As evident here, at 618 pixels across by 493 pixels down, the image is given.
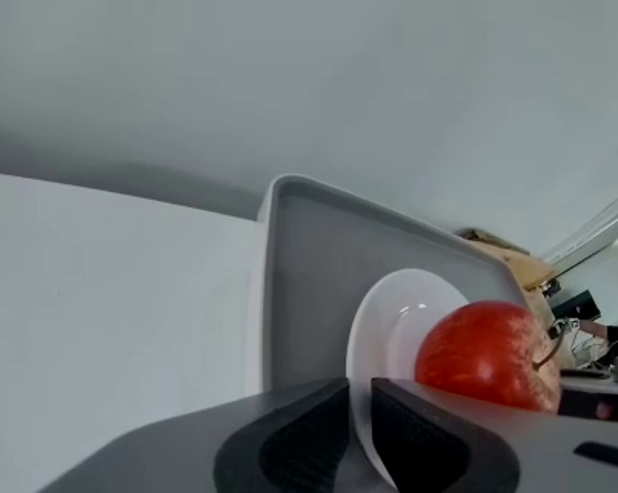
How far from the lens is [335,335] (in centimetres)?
13.0

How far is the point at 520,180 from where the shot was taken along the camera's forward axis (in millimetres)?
372

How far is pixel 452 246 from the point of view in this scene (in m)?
0.237

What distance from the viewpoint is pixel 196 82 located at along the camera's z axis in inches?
8.05

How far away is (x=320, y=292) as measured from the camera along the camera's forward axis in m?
0.135

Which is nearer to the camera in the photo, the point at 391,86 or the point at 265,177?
the point at 391,86

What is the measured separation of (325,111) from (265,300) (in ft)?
0.769

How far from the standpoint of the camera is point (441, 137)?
28.9 cm

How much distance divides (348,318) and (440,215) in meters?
0.412

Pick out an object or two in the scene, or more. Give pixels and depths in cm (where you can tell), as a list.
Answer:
- apple (486,355): 8.5 cm
- plate (392,318)

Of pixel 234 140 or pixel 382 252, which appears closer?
pixel 382 252

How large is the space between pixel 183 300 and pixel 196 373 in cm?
4.0

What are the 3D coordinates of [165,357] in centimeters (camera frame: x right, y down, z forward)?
(-7.3, 5.2, 10.2)

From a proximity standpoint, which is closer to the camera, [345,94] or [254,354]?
[254,354]

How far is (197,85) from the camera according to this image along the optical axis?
207 millimetres

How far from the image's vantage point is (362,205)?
0.196 m

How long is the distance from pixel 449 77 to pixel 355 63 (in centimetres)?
11.9

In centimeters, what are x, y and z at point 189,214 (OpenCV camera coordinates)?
(-8.3, -2.3, 15.9)
